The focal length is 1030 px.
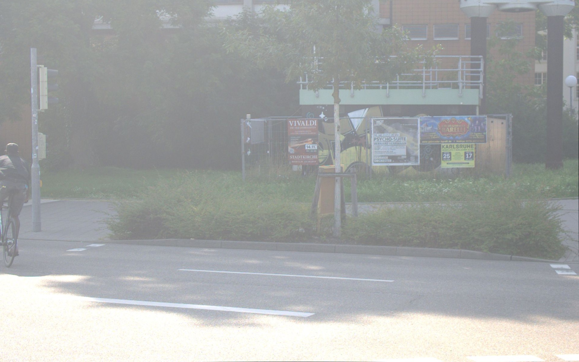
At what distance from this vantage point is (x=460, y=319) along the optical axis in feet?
32.8

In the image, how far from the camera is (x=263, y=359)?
25.6 ft

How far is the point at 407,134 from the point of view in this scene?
26.2m

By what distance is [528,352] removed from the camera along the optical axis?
823 centimetres

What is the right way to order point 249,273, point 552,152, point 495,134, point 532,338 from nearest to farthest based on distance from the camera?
point 532,338 < point 249,273 < point 495,134 < point 552,152

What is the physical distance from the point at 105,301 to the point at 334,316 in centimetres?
258

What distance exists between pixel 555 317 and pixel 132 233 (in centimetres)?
994

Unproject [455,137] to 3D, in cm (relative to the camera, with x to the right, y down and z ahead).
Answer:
(424, -100, 2610)

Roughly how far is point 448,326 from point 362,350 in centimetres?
164

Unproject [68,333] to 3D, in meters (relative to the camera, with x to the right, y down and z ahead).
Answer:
(-1.88, 1.33, 8.89)

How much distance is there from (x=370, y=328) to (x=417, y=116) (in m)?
17.1

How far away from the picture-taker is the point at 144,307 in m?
10.4

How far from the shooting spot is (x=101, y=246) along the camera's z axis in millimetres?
17239

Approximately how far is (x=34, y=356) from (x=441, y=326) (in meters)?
3.72

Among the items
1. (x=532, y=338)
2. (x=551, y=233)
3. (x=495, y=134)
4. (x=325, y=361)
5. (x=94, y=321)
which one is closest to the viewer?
(x=325, y=361)

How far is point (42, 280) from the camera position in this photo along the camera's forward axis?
498 inches

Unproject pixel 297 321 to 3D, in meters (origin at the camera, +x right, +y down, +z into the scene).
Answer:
(0.10, 1.35, 9.72)

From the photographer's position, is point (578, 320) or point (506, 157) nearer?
point (578, 320)

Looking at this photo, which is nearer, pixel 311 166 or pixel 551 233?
pixel 551 233

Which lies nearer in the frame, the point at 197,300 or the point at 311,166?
the point at 197,300

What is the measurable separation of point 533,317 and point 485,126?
1631cm

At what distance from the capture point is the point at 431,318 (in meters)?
10.0

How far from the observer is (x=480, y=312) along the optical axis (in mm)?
10388
